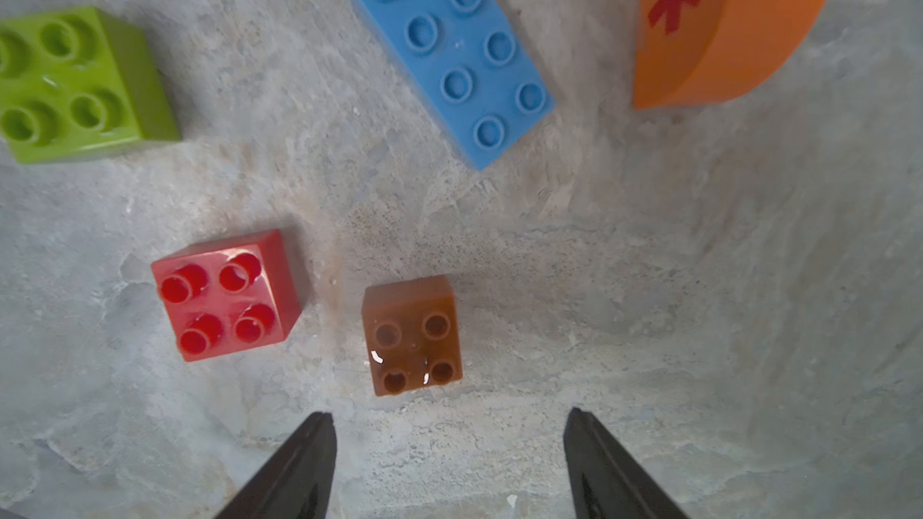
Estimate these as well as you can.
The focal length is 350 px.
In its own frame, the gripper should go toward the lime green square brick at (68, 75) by 10.2 cm to the left and 8.1 cm up.
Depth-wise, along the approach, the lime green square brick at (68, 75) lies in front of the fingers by 3.6 cm.
